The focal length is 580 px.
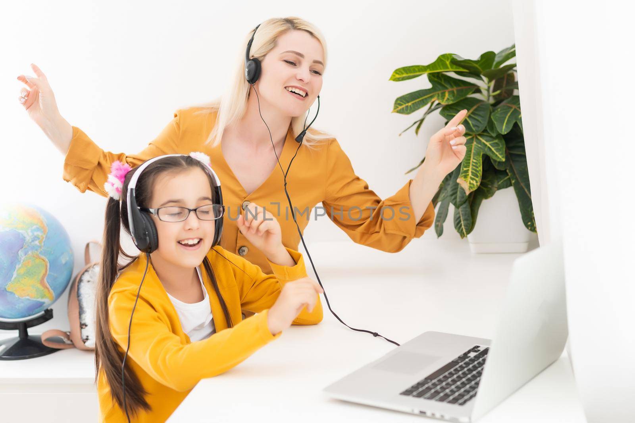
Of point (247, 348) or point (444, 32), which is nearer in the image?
point (247, 348)

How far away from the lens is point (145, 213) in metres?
0.93

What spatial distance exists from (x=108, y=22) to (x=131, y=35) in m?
0.09

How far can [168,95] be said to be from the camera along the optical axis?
202 cm

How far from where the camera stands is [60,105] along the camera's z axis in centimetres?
201

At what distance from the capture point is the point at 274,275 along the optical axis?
1.15m

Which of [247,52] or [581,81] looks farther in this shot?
[247,52]

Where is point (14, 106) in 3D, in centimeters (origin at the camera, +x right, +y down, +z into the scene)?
(-106, -37, 201)

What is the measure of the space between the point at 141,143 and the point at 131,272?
1.15 m

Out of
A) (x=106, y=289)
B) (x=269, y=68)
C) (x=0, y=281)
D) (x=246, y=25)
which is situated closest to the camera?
(x=106, y=289)

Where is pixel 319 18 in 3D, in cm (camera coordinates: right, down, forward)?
(1, -66, 197)

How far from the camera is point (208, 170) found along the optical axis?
102cm

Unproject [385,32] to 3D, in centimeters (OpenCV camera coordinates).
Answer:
(23, -61, 197)

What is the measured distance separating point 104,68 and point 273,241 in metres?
1.26

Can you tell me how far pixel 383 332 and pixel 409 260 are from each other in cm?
72

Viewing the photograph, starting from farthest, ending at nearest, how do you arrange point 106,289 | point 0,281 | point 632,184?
point 0,281
point 106,289
point 632,184

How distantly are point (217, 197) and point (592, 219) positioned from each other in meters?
0.60

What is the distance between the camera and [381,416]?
65 centimetres

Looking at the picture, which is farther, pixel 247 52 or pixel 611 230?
pixel 247 52

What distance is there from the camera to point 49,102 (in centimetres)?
134

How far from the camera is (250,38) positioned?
4.62 feet

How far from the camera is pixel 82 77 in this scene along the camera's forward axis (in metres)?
2.01

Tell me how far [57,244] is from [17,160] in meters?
0.45
